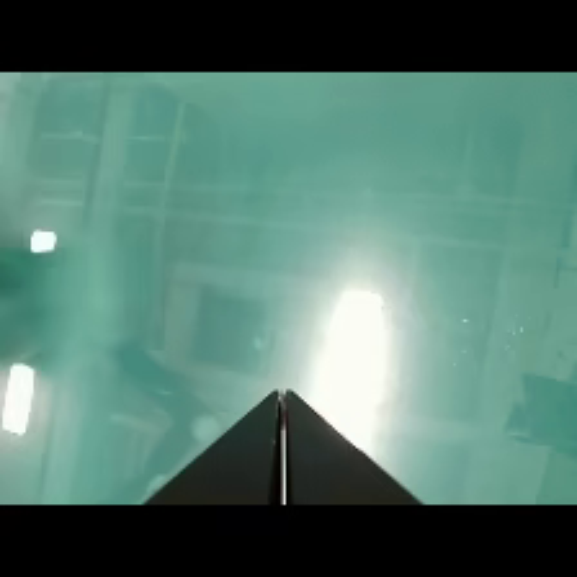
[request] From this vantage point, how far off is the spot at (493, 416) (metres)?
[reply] 0.369m.
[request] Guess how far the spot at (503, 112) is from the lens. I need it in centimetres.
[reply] 37.5cm.
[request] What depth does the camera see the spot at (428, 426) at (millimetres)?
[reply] 387mm.
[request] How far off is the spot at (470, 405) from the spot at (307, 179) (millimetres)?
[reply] 196mm.
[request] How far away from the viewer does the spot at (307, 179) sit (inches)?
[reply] 17.2in.
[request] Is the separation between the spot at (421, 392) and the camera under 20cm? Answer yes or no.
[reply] No.
